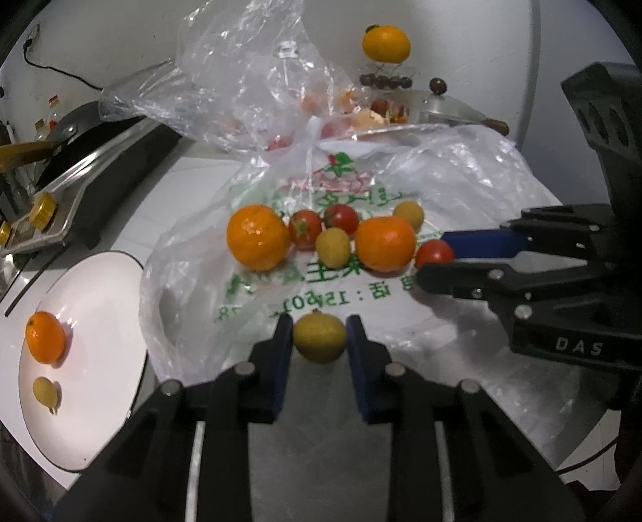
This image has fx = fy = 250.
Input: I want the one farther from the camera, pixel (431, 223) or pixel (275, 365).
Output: pixel (431, 223)
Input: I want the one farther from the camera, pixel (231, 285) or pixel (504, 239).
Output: pixel (231, 285)
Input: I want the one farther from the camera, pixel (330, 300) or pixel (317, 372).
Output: pixel (330, 300)
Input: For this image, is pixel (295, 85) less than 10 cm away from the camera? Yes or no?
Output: no
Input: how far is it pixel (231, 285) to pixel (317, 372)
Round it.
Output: 8 cm
